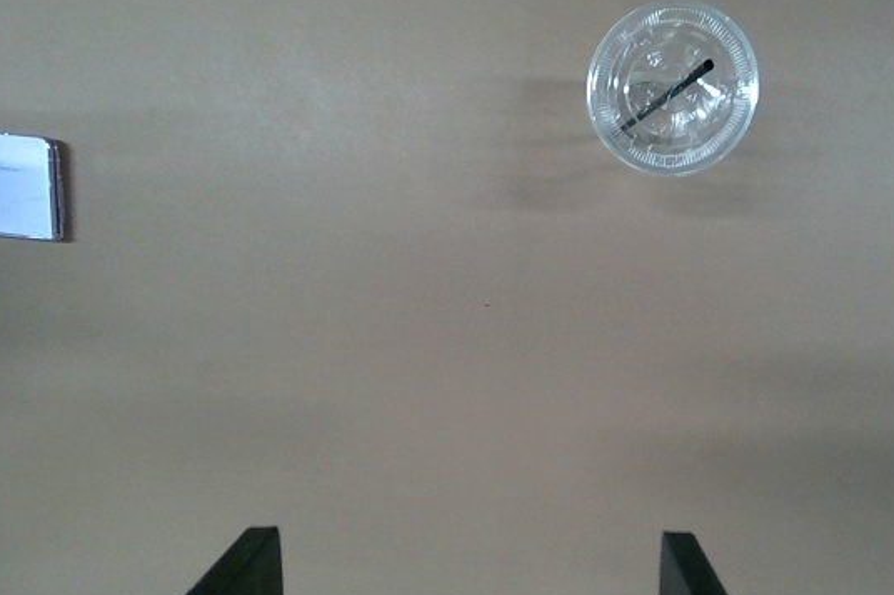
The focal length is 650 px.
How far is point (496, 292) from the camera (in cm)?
54.6
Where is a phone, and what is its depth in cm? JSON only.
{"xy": [22, 187], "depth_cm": 54.3}
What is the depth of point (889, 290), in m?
0.521
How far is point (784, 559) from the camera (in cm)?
57.1
